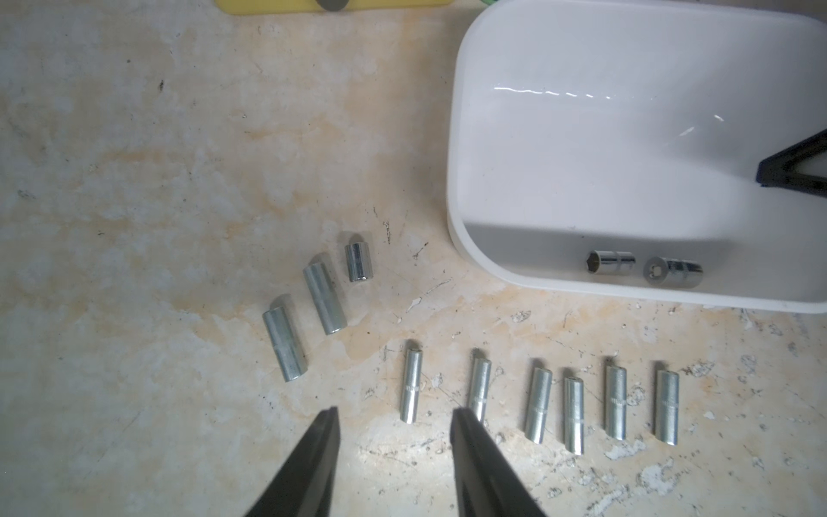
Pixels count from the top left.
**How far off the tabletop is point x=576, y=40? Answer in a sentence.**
It's 0.042 meters up.

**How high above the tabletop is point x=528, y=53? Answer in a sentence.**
Its height is 0.031 meters.

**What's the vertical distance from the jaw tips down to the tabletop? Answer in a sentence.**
I'd estimate 0.121 meters.

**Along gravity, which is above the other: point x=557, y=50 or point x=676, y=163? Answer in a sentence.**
Point x=557, y=50 is higher.

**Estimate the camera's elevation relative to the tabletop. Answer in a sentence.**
It's 0.220 meters up.

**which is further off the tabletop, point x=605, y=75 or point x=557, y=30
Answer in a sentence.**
Point x=557, y=30 is higher.

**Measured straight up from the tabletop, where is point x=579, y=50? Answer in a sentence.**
Its height is 0.036 meters.

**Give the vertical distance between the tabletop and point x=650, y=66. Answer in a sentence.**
It's 0.031 meters up.

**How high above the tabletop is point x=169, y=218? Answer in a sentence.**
Its height is 0.000 meters.

